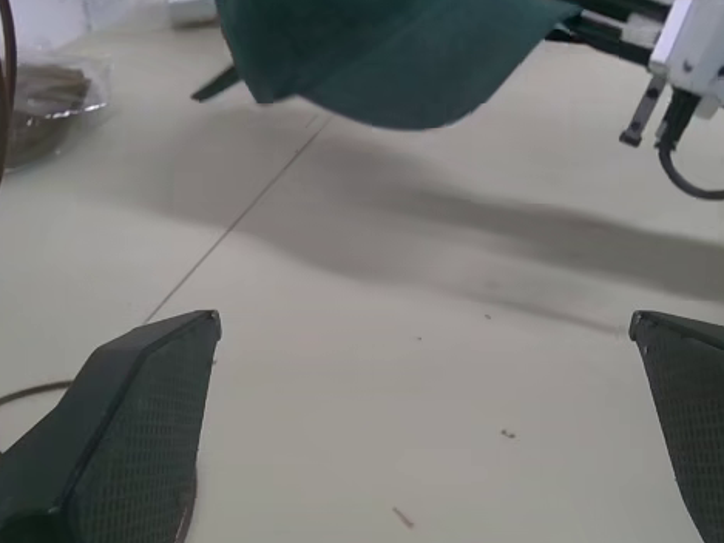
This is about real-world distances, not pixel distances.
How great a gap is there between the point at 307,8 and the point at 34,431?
0.362m

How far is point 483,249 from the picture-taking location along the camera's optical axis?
398 millimetres

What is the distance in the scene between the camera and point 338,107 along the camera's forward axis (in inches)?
15.84

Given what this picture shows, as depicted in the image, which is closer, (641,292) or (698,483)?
(698,483)

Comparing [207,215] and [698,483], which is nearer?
[698,483]

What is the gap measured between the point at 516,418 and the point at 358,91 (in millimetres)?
224

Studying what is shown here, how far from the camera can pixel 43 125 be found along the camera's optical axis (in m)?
0.499

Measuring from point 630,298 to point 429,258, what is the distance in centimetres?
12.3

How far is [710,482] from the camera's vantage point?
7.9cm

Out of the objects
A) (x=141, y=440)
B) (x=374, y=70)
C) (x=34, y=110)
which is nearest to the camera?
(x=141, y=440)

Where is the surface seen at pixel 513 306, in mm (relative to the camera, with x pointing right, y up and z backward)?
(89, -21, -358)

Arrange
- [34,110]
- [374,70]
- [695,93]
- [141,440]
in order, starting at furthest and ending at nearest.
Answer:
[34,110] > [374,70] > [695,93] > [141,440]

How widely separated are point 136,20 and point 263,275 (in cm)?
51.2

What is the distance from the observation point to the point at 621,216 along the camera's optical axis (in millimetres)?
418

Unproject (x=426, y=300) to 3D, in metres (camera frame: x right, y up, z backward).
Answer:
(0.039, -0.017, -0.365)

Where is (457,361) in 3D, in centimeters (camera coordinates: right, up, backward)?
(5.2, -4.9, -32.7)

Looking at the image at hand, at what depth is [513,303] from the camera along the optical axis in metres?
0.360

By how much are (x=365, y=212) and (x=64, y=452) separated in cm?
38.1

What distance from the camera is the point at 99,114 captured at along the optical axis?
1.919 ft

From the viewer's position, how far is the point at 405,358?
331 mm

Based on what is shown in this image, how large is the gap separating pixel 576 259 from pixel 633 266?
0.115 feet

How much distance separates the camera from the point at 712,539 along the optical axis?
0.079m
